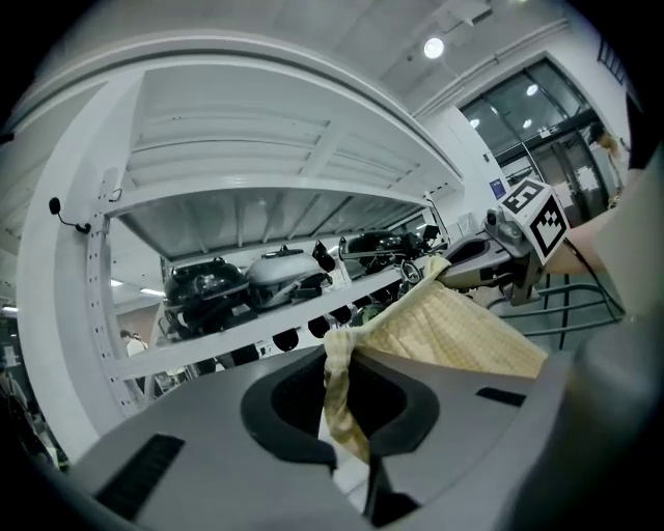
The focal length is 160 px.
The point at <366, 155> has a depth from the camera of 182 cm.
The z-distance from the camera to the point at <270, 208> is 63 cm.
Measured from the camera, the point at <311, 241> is 120 cm away.
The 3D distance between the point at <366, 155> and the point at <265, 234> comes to 184 cm.
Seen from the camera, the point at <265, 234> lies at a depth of 88 cm.
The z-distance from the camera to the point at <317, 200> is 68 cm.
